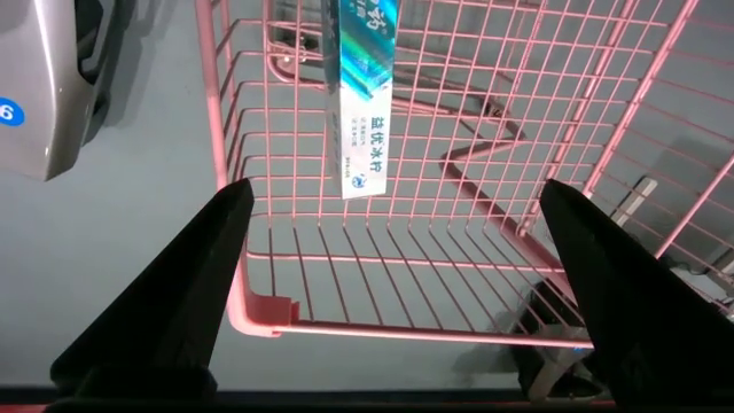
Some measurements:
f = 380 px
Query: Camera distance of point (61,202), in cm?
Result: Approximately 106.5cm.
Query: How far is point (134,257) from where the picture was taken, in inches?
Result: 48.1in or so.
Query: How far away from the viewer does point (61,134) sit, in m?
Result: Roughly 0.697m.
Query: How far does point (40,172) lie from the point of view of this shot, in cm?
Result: 72.6cm, roughly.
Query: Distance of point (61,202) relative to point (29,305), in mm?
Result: Estimated: 578mm.
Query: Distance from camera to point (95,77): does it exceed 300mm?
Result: Yes
